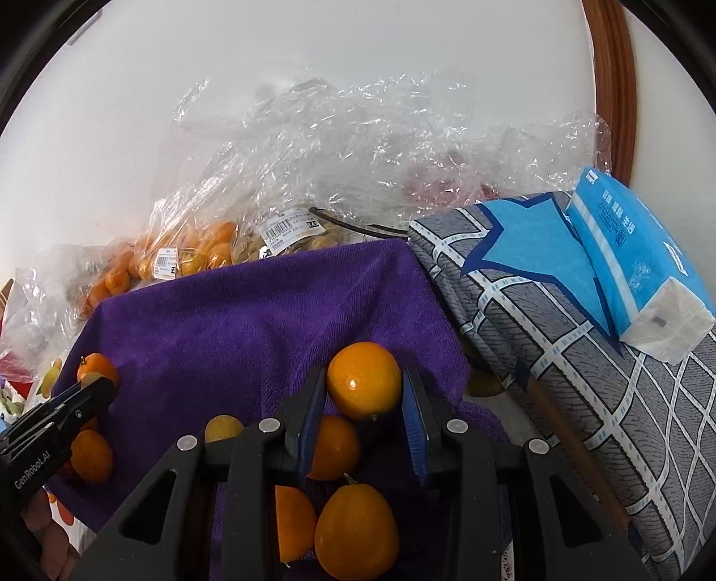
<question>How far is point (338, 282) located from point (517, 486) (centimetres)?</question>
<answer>16.0 centimetres</answer>
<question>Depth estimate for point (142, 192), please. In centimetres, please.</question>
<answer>28.7 centimetres</answer>
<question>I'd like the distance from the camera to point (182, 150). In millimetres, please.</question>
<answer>261 millimetres</answer>
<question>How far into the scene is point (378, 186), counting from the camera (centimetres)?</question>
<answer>25.0 centimetres</answer>
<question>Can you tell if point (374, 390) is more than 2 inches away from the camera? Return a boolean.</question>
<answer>true</answer>
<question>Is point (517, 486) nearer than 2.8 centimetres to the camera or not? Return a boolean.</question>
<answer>false</answer>
